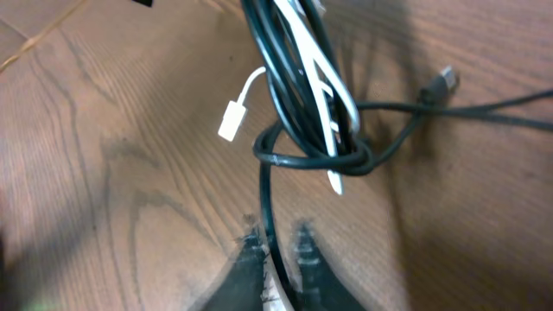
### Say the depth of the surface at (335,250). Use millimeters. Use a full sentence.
The surface at (335,250) lies at roughly 173 millimeters from the camera.

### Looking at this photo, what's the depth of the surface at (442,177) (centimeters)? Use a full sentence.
Relative to the camera, the surface at (442,177) sits at a depth of 16.9 centimeters.

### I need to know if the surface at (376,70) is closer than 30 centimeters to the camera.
Yes.

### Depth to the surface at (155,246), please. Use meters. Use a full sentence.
Seen from the camera, the surface at (155,246) lies at a depth of 0.227 meters.

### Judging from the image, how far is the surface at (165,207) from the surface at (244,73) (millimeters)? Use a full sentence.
Measured in 3D, the distance from the surface at (165,207) to the surface at (244,73) is 150 millimeters.

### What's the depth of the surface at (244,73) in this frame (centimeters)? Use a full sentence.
The distance between the lens and the surface at (244,73) is 28.5 centimeters.

